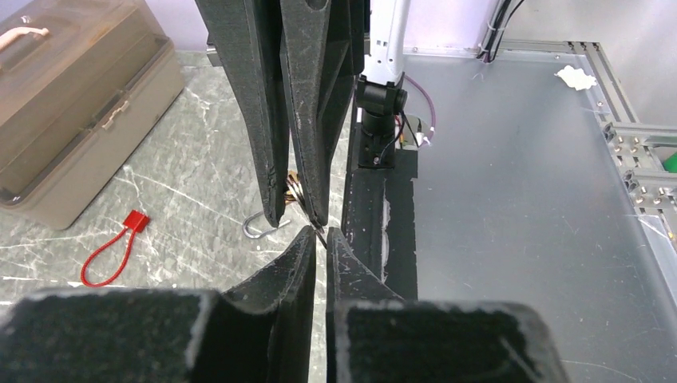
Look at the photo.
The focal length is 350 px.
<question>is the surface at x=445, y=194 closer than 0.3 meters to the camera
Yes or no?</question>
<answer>No.</answer>
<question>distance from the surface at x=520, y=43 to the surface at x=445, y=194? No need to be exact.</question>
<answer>0.52 meters.</answer>
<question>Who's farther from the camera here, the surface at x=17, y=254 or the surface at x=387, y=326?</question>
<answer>The surface at x=17, y=254.</answer>
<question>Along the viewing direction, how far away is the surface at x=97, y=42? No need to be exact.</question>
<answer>0.57 meters.</answer>
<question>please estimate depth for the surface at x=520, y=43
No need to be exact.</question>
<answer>0.85 meters.</answer>
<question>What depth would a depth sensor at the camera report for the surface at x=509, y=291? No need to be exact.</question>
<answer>0.53 meters.</answer>
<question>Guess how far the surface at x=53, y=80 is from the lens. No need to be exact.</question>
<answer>0.52 meters.</answer>
